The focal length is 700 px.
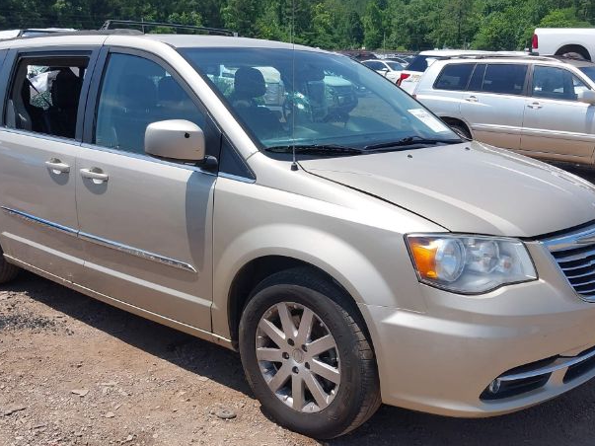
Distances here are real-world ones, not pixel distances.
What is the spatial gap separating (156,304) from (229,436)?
2.97ft

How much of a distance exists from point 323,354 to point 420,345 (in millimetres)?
516

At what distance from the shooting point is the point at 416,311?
283 centimetres

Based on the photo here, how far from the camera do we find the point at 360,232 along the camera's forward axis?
2.93m

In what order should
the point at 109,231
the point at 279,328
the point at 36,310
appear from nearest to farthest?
the point at 279,328, the point at 109,231, the point at 36,310

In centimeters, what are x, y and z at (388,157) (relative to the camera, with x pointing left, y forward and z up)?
(-46, 356, 33)

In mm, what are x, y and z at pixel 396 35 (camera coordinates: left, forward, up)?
(-11070, 79092, 21076)

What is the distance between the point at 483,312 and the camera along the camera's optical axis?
2766 millimetres

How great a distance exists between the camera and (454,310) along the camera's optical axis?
2.78 meters

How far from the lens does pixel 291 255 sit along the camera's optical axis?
122 inches

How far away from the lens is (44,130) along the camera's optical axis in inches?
178

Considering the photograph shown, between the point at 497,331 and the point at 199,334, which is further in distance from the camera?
the point at 199,334

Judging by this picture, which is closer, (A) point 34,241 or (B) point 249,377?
(B) point 249,377

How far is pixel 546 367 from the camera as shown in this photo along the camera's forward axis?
294cm

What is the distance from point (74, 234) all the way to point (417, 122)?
218cm

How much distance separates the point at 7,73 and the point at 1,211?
38.0 inches

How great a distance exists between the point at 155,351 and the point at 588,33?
15.0 meters

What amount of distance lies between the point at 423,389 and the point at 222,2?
22441mm

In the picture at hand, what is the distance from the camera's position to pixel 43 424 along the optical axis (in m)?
3.42

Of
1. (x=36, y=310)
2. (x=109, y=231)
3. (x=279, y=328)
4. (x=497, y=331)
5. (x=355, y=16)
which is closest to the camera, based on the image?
(x=497, y=331)

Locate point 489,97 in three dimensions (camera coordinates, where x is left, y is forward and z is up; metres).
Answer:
(-2.87, 10.49, 1.87)

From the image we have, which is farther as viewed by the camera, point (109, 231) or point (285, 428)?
point (109, 231)

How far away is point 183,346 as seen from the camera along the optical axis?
435cm
